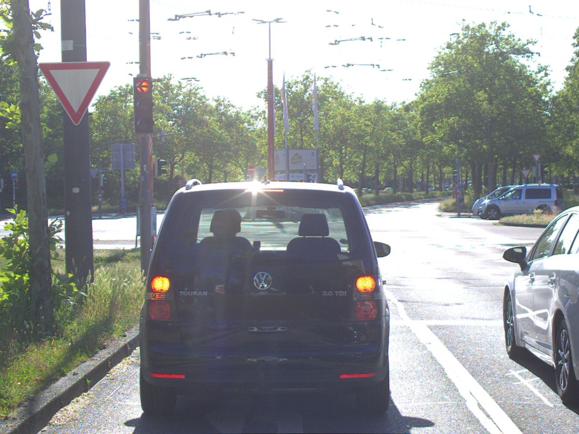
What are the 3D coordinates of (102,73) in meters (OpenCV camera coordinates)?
(-2.18, -1.68, 14.54)

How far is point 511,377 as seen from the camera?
34.5 feet

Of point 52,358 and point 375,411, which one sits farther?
point 52,358

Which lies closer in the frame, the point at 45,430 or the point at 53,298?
the point at 45,430

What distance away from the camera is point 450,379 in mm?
10360

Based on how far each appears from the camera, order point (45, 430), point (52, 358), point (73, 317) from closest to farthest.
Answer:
point (45, 430) → point (52, 358) → point (73, 317)

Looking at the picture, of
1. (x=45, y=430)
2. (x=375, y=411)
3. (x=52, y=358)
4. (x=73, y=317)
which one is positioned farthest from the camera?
(x=73, y=317)

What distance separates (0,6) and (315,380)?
619cm

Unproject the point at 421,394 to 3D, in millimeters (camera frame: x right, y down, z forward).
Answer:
(1022, 1369, 9616)

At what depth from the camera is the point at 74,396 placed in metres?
8.79

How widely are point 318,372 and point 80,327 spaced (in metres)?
5.01

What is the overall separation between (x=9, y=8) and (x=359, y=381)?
6.17 metres

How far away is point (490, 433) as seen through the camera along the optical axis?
26.4 feet

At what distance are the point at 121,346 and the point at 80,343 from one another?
1.38 feet

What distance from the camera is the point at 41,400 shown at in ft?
27.5

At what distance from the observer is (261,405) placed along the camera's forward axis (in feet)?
29.0

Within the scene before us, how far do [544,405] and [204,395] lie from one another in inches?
99.3

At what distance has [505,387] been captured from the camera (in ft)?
32.3

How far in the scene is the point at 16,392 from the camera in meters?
8.43

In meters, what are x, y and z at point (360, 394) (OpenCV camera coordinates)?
(0.48, 1.18, 8.31)

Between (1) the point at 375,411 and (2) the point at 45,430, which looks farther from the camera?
(1) the point at 375,411

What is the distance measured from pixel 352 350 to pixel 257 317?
65cm

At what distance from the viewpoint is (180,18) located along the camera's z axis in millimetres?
25939
